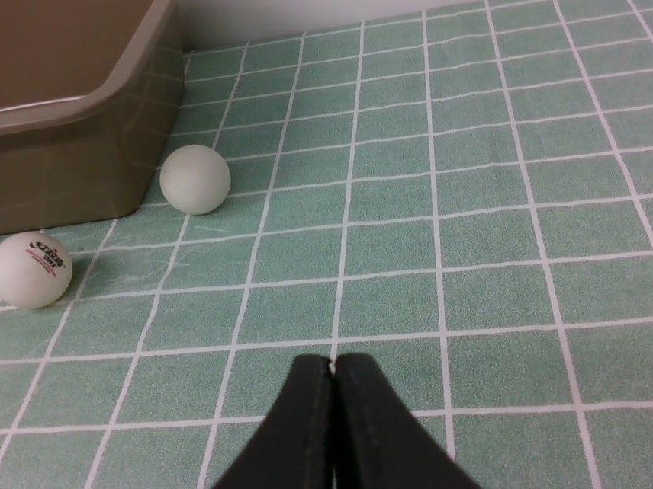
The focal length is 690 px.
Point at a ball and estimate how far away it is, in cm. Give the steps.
Pixel: (195, 175)
Opposite edges: (159, 179), (230, 179)
Apparent span = 230 - 159 = 71 px
Actual span ~ 3.9 cm
Distance = focal length * actual span / apparent span = 690 * 3.9 / 71 = 37.9 cm
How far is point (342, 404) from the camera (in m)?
0.10
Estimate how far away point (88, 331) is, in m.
0.34
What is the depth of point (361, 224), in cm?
36.1
